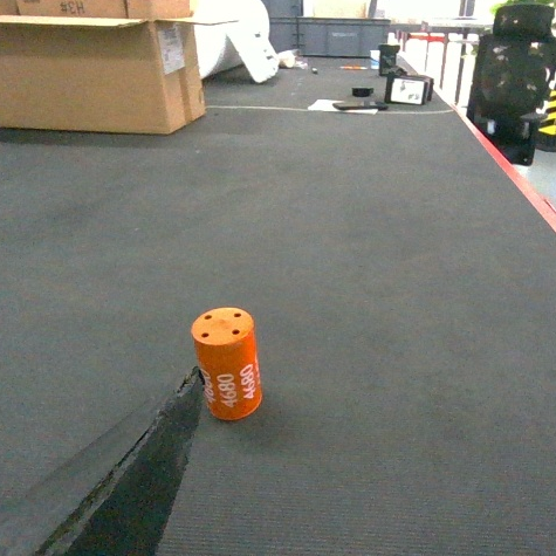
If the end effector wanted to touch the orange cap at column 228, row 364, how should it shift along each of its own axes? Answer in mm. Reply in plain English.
Using the gripper's own axes, the move from the fingertips to the orange cap at column 228, row 364 is 89 mm to the left, 153 mm down and 192 mm forward.
